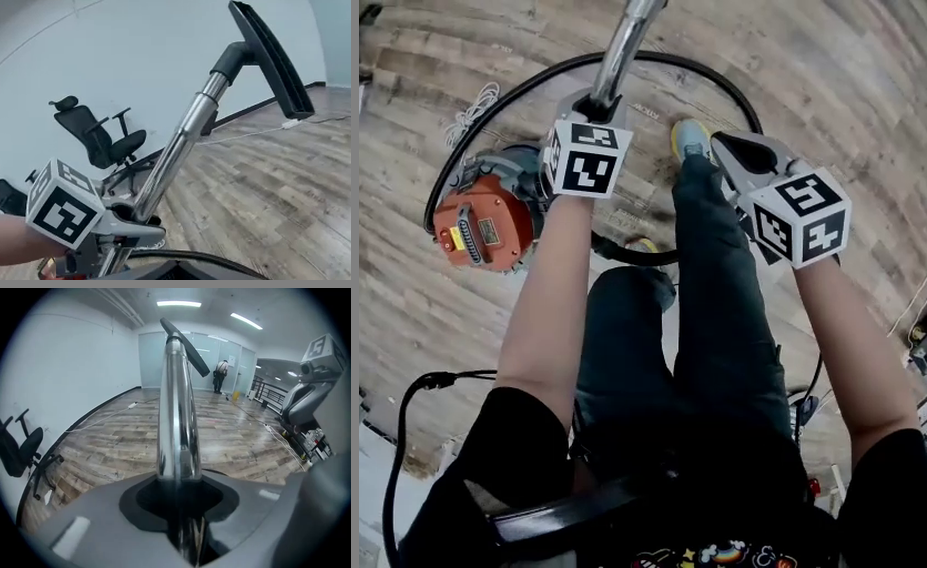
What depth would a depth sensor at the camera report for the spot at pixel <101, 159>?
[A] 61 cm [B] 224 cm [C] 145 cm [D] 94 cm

C

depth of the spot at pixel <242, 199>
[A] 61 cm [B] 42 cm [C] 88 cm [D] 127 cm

C

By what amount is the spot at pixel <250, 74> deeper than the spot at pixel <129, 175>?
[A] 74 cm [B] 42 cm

A

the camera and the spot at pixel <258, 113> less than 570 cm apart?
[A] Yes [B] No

A

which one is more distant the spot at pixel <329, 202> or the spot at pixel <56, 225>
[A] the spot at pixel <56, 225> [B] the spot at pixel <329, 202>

B

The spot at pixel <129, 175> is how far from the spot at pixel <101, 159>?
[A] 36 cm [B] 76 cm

A

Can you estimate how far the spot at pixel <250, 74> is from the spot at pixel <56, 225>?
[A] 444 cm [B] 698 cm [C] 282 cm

C

